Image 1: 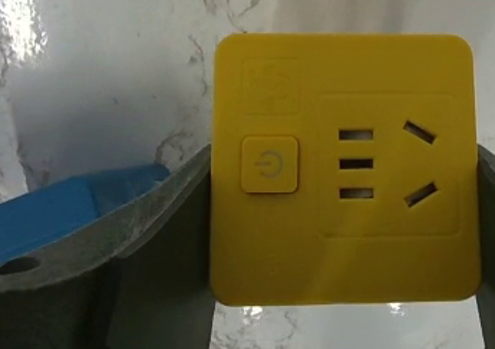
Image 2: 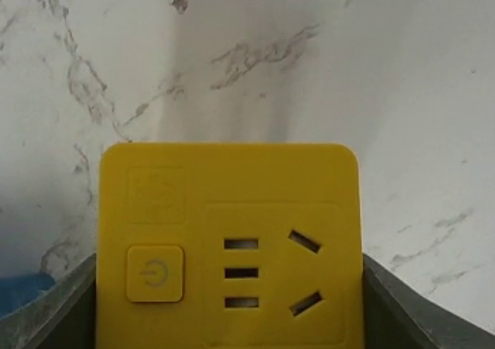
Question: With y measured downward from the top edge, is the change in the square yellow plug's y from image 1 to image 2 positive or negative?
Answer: positive

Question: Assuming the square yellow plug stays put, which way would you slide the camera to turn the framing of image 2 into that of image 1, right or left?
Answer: left

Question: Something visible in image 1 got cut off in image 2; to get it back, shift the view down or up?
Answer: down

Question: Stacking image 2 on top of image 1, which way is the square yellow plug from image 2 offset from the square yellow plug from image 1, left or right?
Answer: left

